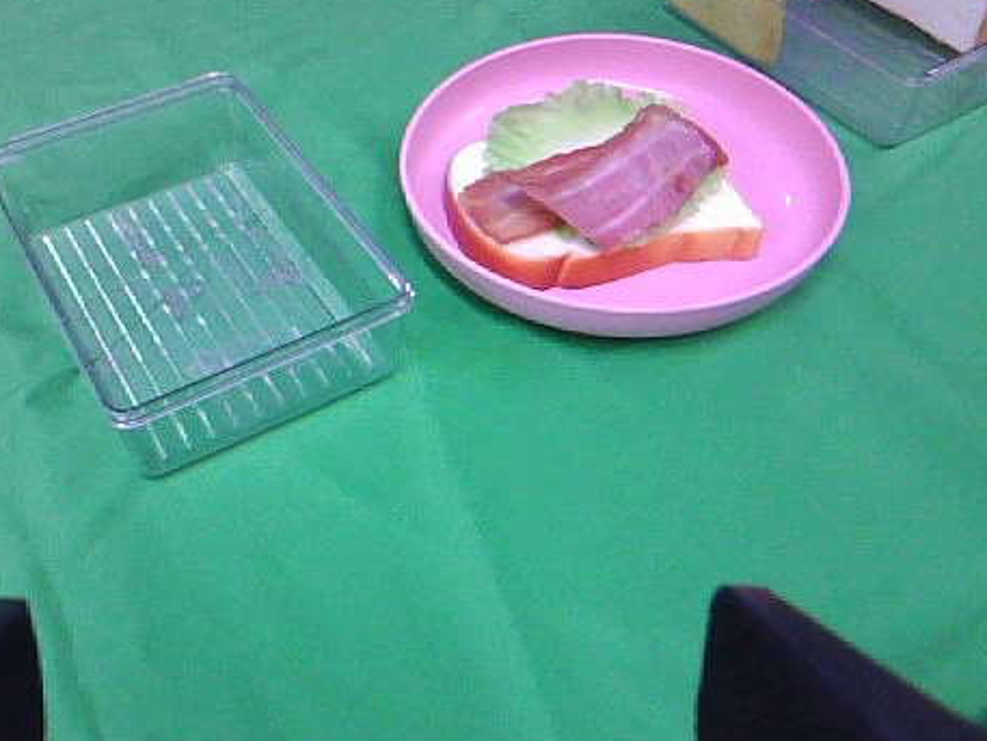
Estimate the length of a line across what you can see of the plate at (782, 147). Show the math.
Physical span ≈ 20.7 cm
Edge pixels: (402, 184), (849, 184)
Span in pixels = 849 − 402 = 447 px
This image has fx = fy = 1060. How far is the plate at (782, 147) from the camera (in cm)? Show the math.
Depth = focal length × physical span ÷ span in pixels = 1060 × 20.7 ÷ 447 = 49.1 cm
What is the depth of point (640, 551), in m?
0.41
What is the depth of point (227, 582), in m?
0.41
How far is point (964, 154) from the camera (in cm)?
55.4
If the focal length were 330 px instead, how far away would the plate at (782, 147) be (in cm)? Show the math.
Depth = focal length × physical span ÷ span in pixels = 330 × 20.7 ÷ 447 = 15.3 cm
